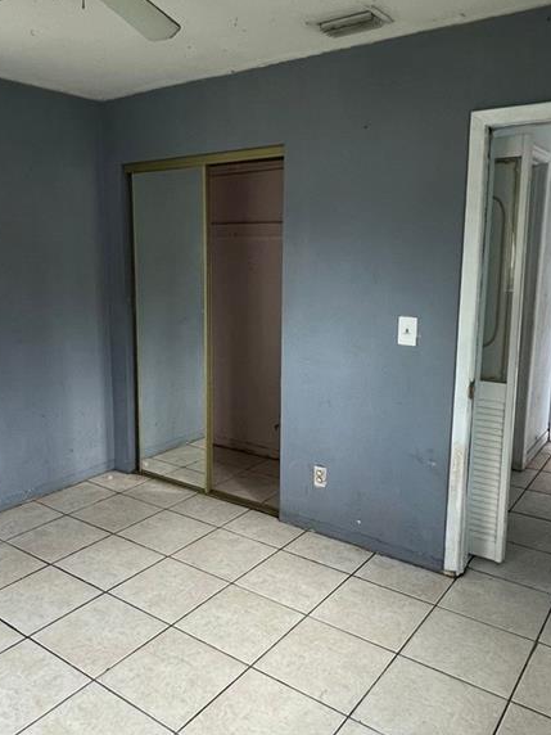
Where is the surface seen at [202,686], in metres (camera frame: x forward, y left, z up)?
(2.17, 0.27, -1.15)

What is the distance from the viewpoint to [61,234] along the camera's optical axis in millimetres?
3631

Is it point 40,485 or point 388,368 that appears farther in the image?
point 40,485

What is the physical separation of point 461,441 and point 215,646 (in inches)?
54.7

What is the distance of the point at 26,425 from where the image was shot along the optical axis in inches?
141

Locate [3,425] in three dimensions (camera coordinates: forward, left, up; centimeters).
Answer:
(345, 163, -34)

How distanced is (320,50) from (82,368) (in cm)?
238

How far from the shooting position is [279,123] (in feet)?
10.1

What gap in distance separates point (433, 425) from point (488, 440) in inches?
13.8

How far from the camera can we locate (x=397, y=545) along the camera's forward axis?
3089mm

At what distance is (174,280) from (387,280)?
1881mm

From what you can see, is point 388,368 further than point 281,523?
No

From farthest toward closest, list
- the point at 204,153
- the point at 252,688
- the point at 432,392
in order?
the point at 204,153 → the point at 432,392 → the point at 252,688

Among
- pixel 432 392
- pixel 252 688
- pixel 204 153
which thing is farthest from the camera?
pixel 204 153

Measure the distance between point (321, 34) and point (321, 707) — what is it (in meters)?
2.68

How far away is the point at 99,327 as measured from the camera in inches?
157

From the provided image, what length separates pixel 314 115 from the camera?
296 cm

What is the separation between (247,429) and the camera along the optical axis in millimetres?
4651

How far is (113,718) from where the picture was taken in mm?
2000

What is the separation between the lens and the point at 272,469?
14.2 feet

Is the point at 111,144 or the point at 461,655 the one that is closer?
the point at 461,655

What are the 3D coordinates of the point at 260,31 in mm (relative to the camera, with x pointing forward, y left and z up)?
(2568, 78, 1455)

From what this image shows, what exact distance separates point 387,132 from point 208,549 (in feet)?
7.36
